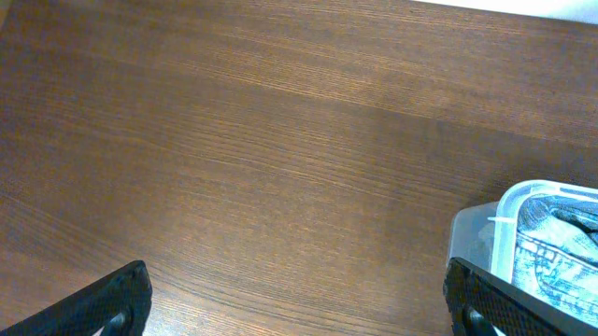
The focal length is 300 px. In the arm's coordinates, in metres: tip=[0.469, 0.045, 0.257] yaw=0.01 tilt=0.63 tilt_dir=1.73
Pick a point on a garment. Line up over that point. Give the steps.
Garment: pixel (555, 266)
Where the gripper would land: (321, 234)
Gap right in the image ≈ 0.173 m
Gap up in the image ≈ -0.015 m
Image right, in the arm's axes = (cos(yaw), sin(yaw)) = (cos(0.01), sin(0.01)) = (1.000, 0.010)
Image up, in the arm's axes = (-sin(yaw), cos(yaw)) = (-0.010, 1.000)
Move = gap right × image right + gap up × image up = 0.173 × (1.000, 0.010) + (-0.015) × (-0.010, 1.000) = (0.173, -0.013) m
New position = tip + move = (0.469, 0.045) + (0.173, -0.013) = (0.642, 0.032) m
Distance to move = √(0.173² + (-0.013)²) = 0.173 m
Lined up before moving (within 0.02 m)? 0.173 ≥ 0.02, so no
